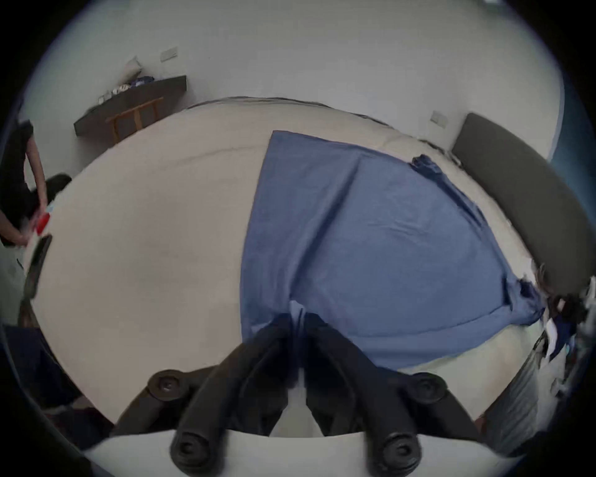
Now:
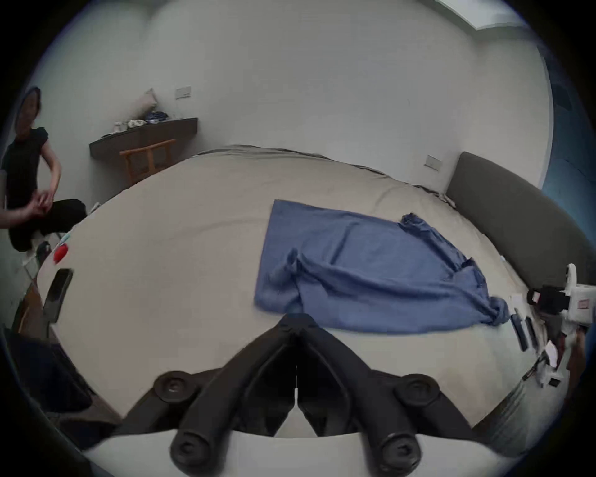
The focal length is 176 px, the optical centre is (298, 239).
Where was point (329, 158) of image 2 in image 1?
[329, 107]
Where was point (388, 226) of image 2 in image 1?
[398, 164]
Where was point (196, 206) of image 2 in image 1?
[184, 143]
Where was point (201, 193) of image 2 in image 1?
[191, 134]
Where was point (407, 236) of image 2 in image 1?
[419, 178]
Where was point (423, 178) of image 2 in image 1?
[429, 132]
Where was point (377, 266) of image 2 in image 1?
[396, 195]
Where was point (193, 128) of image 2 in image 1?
[182, 85]
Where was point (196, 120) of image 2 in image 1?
[184, 78]
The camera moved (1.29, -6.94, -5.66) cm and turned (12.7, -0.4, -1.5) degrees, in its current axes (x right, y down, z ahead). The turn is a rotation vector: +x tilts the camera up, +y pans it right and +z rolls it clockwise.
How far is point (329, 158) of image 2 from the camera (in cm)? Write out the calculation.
Match in image 1: (329, 107)
Lens distortion: too large to triangulate
Depth by eye: about 126.2 cm
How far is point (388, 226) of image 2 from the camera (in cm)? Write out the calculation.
Match in image 1: (398, 164)
Lens distortion: too large to triangulate
Depth by eye: about 51.8 cm
